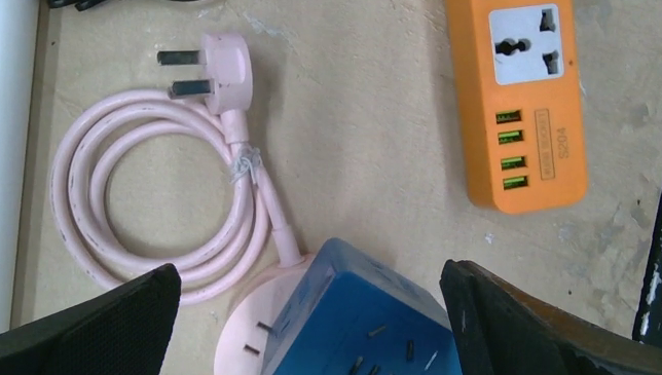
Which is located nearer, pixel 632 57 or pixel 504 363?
pixel 504 363

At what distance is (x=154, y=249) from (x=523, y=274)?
20.0 cm

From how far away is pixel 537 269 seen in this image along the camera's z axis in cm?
24.2

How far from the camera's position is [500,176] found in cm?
20.5

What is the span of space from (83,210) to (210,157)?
0.069 m

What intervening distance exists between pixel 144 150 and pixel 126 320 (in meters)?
0.137

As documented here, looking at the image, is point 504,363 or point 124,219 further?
point 124,219

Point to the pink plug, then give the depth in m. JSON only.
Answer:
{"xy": [225, 69], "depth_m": 0.204}

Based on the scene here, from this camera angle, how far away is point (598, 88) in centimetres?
23.7

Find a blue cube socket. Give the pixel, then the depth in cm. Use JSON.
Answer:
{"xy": [364, 355], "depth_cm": 14.8}

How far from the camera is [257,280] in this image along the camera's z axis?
0.221 metres

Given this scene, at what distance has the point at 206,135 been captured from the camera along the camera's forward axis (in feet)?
0.741

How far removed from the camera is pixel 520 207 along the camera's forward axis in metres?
0.208

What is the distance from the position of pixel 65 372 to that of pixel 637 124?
28.0cm

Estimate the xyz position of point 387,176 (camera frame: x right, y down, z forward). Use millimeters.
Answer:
(30, -6, 234)

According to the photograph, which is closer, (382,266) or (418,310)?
(418,310)

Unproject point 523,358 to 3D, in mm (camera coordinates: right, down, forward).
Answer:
(40, 35, 89)

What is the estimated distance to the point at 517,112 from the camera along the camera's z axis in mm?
204

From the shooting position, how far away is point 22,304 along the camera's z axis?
0.227 meters
